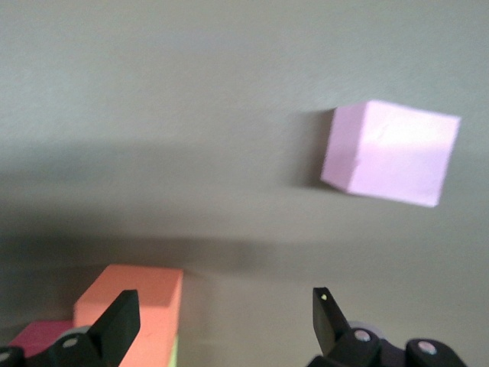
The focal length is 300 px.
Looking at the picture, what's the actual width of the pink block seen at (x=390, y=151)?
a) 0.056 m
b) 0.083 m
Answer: b) 0.083 m
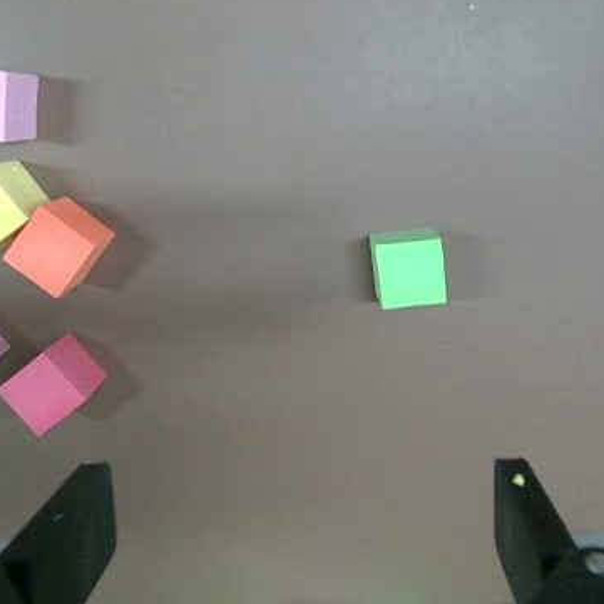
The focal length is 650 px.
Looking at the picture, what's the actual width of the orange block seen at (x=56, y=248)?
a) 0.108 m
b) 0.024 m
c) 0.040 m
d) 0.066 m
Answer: d) 0.066 m
